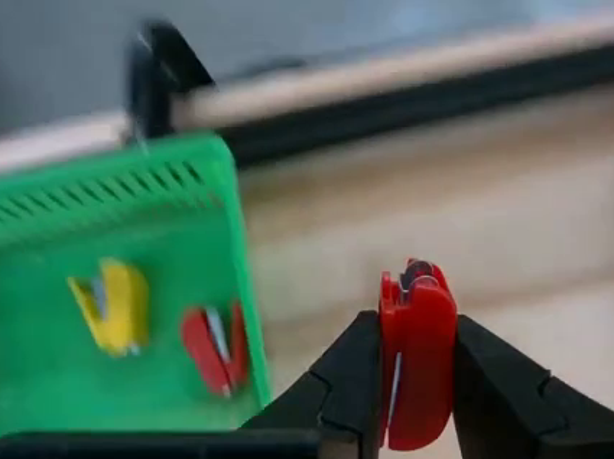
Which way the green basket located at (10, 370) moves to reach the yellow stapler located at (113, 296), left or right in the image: right.
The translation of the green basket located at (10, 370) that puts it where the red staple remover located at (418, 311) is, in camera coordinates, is 7in to the right, 2in up and 5in back.
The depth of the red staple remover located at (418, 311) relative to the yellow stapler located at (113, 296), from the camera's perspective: closer.
